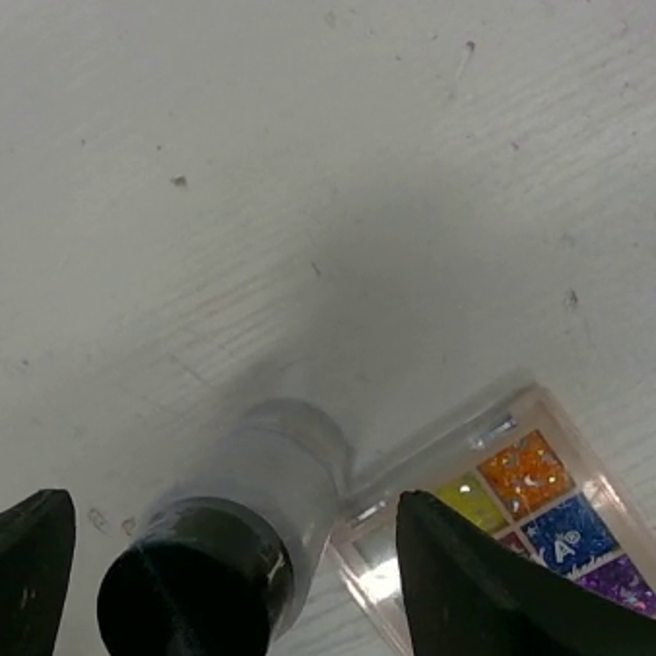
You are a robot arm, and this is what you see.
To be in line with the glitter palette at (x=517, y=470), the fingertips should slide 7cm to the right.
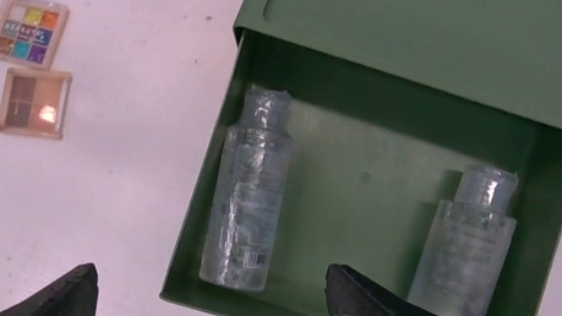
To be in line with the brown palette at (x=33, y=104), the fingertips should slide 18cm to the left.
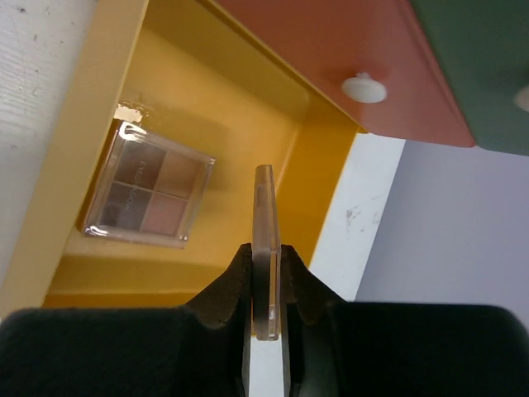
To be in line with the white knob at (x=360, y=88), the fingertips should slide 5cm to the right.
